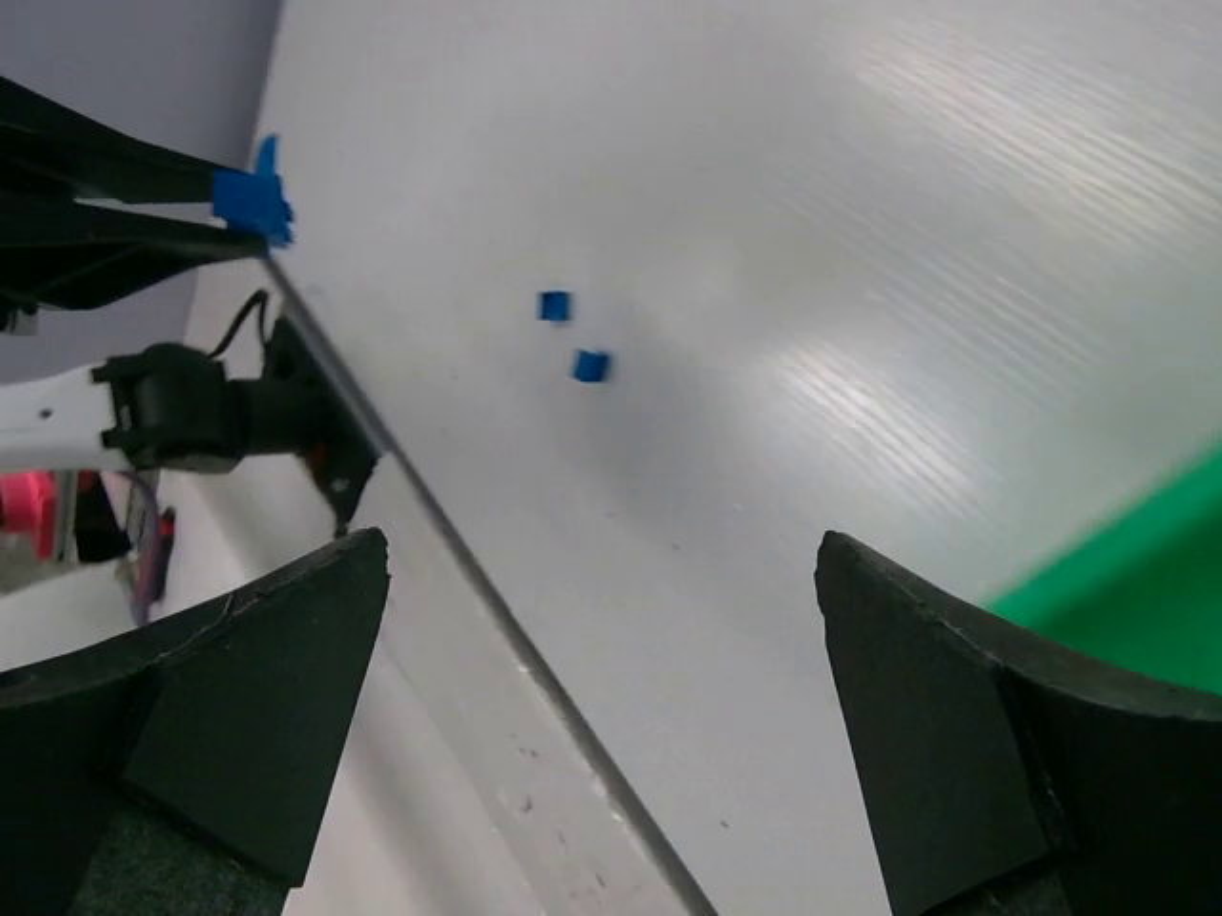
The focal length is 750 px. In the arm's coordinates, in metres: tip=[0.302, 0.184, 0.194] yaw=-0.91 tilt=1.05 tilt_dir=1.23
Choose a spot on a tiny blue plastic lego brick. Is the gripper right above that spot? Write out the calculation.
Tiny blue plastic lego brick: at (592, 367)
Going straight down, the gripper lands at: (949, 483)
Gap right in the picture ≈ -0.179 m
Gap up in the picture ≈ 0.050 m
Picture right, in the arm's axes = (cos(yaw), sin(yaw)) = (cos(-0.91), sin(-0.91)) = (0.614, -0.790)
Picture up, in the arm's axes = (-sin(yaw), cos(yaw)) = (0.790, 0.614)
Move = gap right · picture right + gap up · picture up = -0.179 · (0.614, -0.790) + 0.050 · (0.790, 0.614) = (-0.070, 0.172) m
New position = tip + move = (0.302, 0.184) + (-0.070, 0.172) = (0.232, 0.356) m
Length of the move = √((-0.070)² + 0.172²) = 0.186 m
Lined up (within 0.02 m)? 0.186 ≥ 0.02, so no
